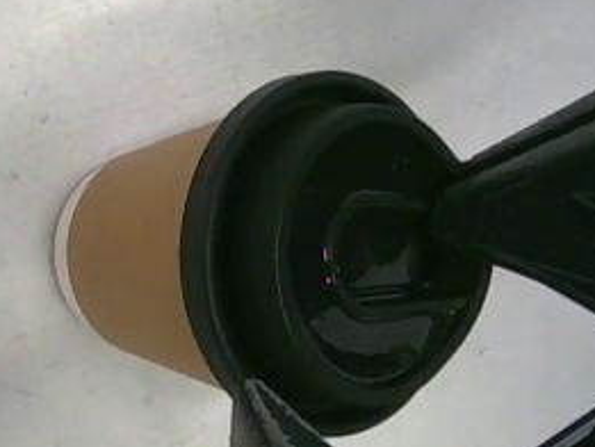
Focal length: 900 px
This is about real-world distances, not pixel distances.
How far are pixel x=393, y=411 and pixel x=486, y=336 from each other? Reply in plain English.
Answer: About 18.0 cm apart.
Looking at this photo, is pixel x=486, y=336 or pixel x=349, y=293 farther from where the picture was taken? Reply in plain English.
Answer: My answer is pixel x=486, y=336.
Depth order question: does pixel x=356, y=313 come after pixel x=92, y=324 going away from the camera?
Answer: no
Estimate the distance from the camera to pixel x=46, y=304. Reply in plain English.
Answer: 27.7 cm.
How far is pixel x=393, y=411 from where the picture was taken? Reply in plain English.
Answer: Approximately 22.5 cm.
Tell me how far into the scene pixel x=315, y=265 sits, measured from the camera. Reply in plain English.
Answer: Approximately 20.8 cm.
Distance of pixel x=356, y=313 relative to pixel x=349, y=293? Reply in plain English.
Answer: ~0.5 cm
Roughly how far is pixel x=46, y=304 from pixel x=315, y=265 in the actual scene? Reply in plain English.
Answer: They're about 10.9 cm apart.
